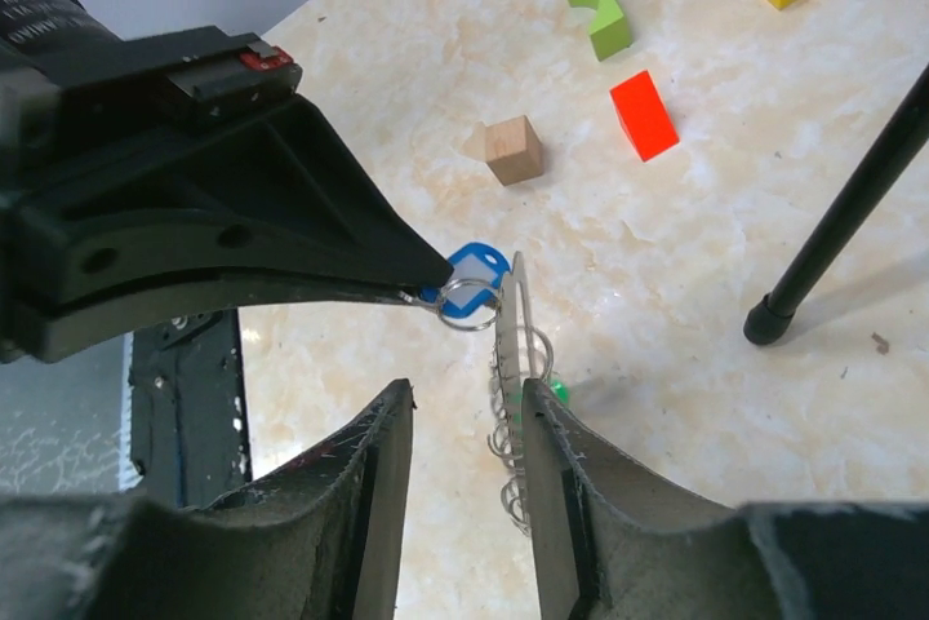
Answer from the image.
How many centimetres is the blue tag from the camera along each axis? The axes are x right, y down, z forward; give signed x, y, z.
[-0.1, -1.9, 21.5]
